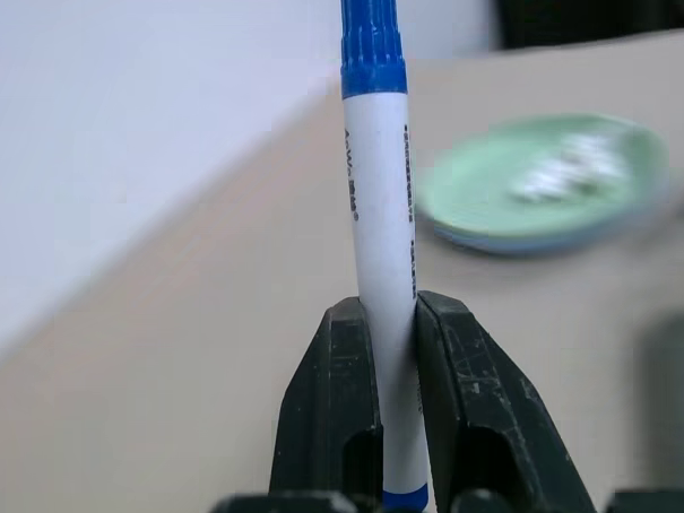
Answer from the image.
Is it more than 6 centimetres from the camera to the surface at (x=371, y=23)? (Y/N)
Y
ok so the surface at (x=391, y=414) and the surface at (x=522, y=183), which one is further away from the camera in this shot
the surface at (x=522, y=183)
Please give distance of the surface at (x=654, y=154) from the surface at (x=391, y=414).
36.5 centimetres
